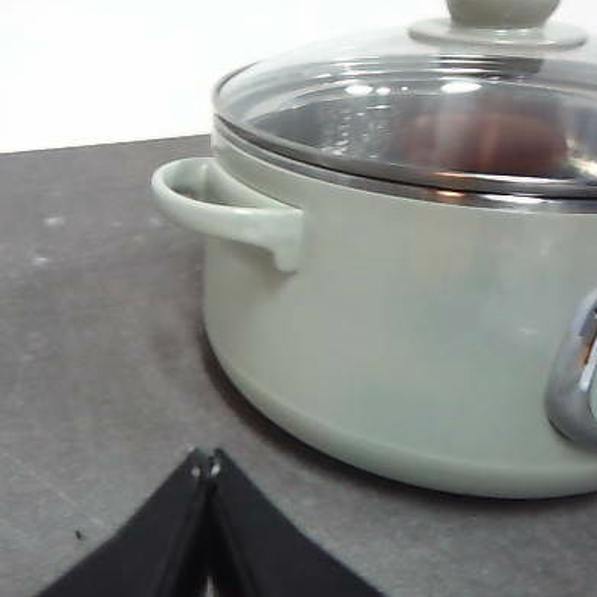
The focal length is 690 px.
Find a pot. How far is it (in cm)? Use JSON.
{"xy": [434, 205], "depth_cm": 21.5}
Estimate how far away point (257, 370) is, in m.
0.293
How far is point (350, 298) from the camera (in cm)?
24.3
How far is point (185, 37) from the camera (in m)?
0.715
